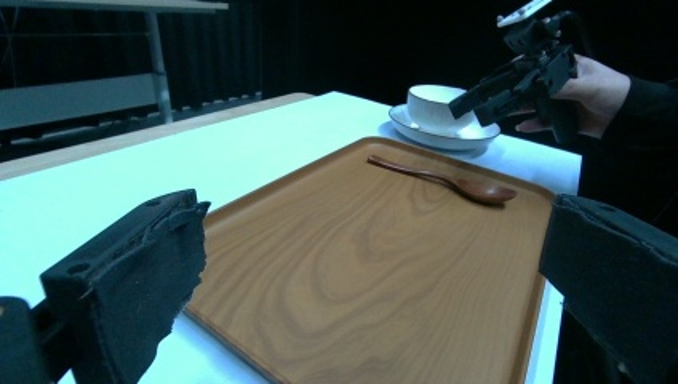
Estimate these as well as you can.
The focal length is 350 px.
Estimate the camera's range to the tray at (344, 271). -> Approximately 0.279 m.
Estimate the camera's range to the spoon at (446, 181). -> Approximately 0.427 m.
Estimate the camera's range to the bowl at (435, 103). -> Approximately 0.513 m.
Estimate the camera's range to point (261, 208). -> Approximately 0.346 m.
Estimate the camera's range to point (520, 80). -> Approximately 0.403 m.
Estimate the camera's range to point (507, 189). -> Approximately 0.412 m.
